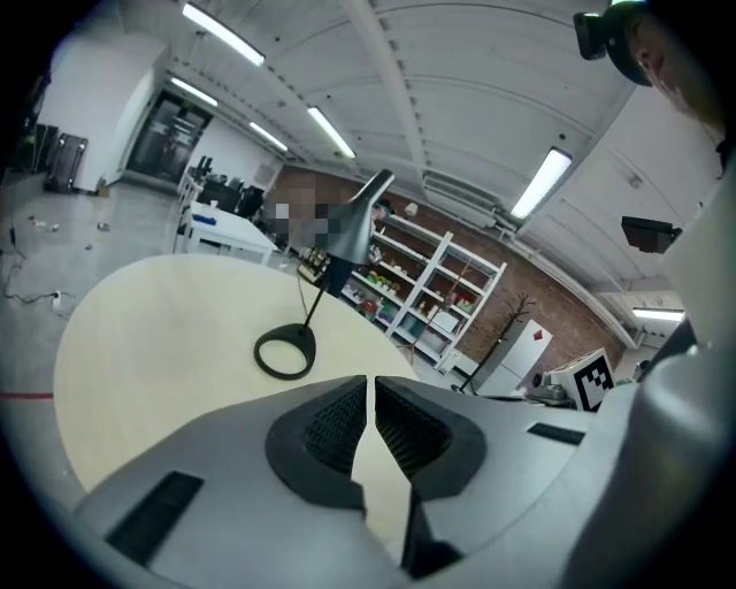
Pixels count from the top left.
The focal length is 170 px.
From the lens, the surface at (499, 376) is about 2.16 metres away.
The surface at (380, 351) appears at a camera distance of 0.66 metres.
The surface at (480, 352) and the surface at (327, 342) are 3.34 metres apart.
From the lens, the surface at (327, 342) is about 0.53 metres away.
Between the surface at (480, 352) and the surface at (299, 306), the more distant from the lens is the surface at (480, 352).
The camera is separated from the surface at (459, 366) by 2.92 metres.
Seen from the camera, the surface at (401, 226) lies at a depth of 3.21 metres.
